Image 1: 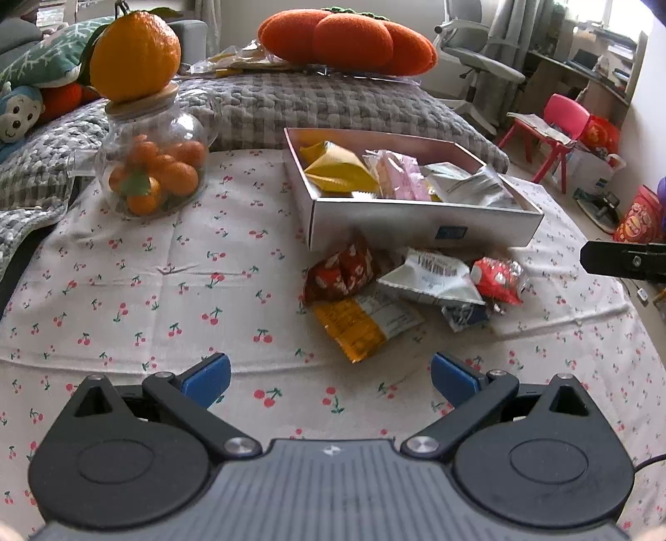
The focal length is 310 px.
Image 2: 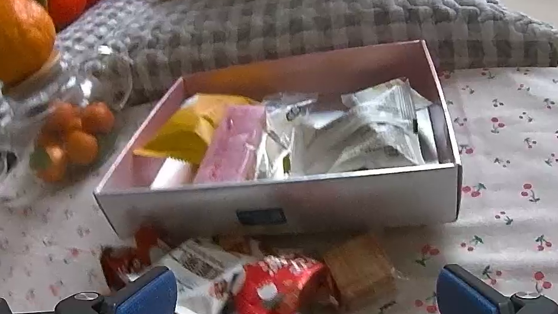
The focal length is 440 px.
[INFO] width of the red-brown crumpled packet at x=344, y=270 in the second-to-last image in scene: 3 cm
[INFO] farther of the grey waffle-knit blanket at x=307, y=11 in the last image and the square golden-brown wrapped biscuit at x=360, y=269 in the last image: The grey waffle-knit blanket
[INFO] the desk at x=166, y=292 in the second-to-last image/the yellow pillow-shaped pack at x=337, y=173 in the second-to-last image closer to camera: The desk
